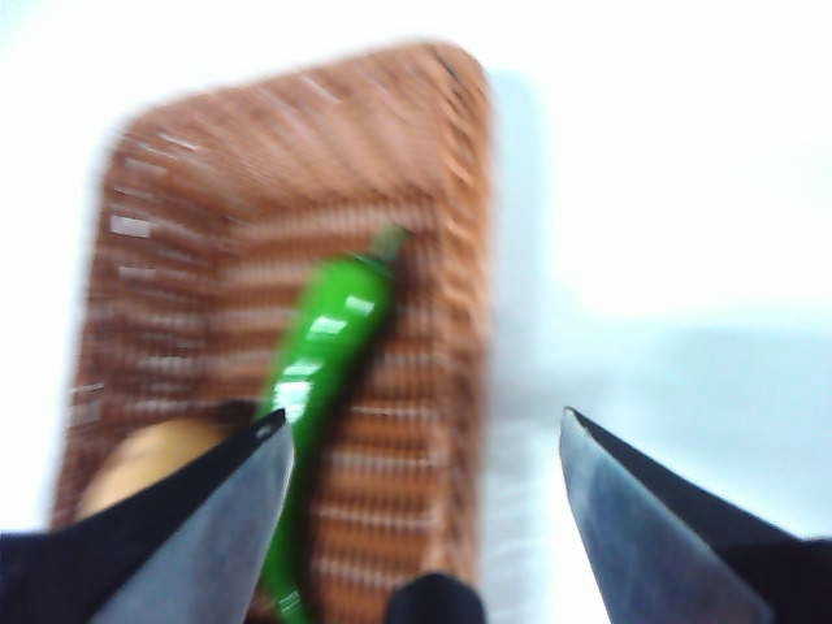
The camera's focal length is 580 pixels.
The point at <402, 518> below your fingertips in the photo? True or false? True.
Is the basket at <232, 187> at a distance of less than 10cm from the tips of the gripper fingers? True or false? False.
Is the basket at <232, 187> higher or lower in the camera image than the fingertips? Higher.
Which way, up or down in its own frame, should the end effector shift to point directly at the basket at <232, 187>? Up.
